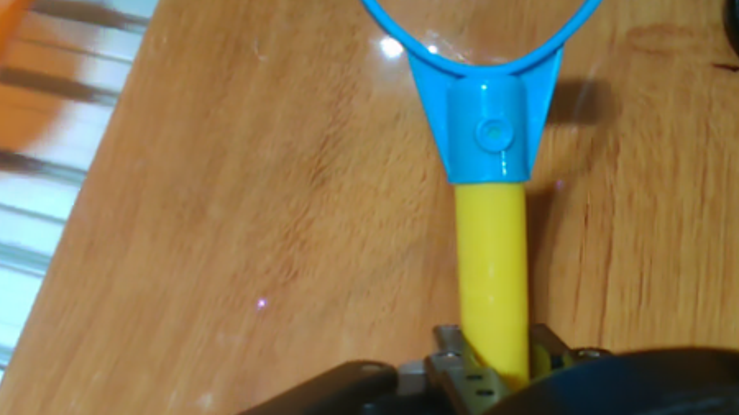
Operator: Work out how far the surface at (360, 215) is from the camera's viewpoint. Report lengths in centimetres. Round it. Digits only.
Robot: 35
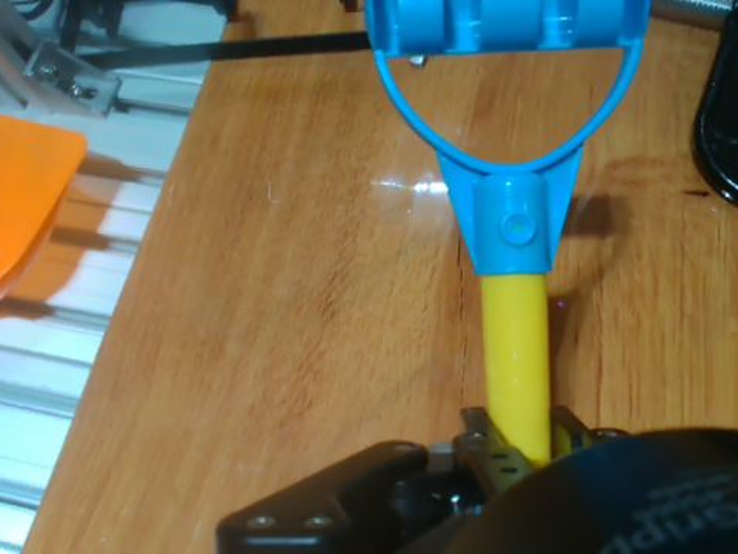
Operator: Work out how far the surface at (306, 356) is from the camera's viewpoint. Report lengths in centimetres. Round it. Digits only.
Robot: 35
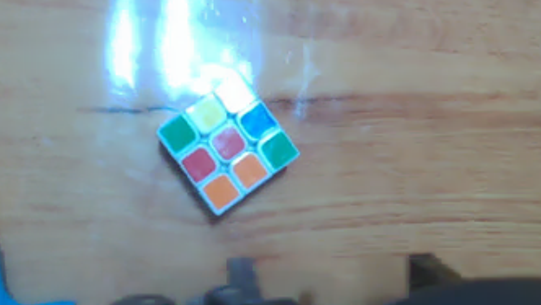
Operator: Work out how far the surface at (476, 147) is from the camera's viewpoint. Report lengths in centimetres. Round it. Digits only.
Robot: 46
